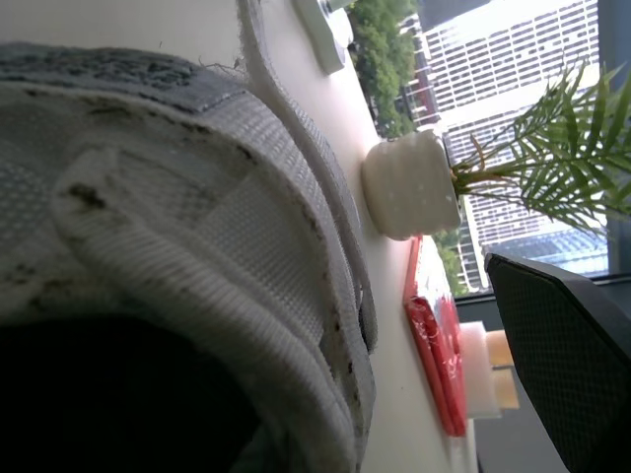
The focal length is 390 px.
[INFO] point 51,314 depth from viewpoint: 48 mm
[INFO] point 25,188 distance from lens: 48 mm
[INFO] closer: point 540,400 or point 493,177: point 540,400
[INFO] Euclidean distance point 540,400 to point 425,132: 308 mm
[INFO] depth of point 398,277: 426 mm
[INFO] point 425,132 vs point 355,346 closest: point 355,346
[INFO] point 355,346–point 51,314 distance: 49 mm
